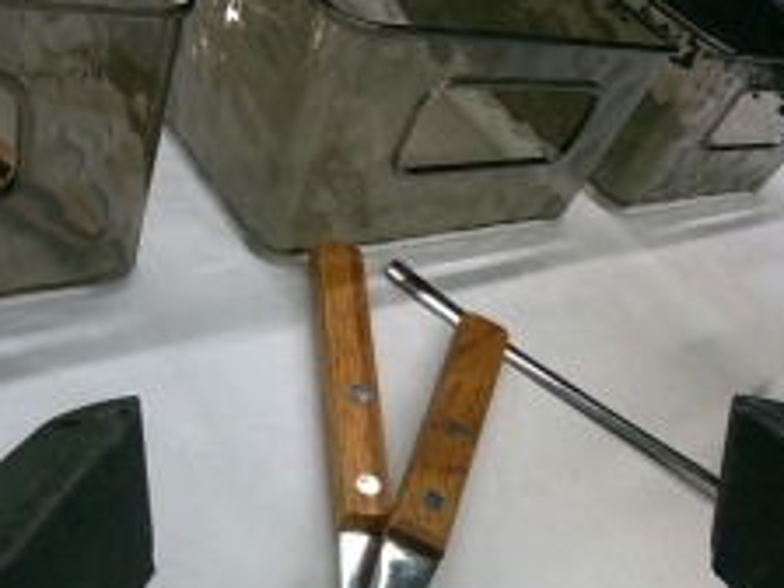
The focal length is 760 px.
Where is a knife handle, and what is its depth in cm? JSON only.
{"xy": [421, 516], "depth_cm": 16.1}
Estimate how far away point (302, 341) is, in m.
0.211
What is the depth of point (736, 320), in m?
0.310
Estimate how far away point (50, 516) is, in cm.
6.9
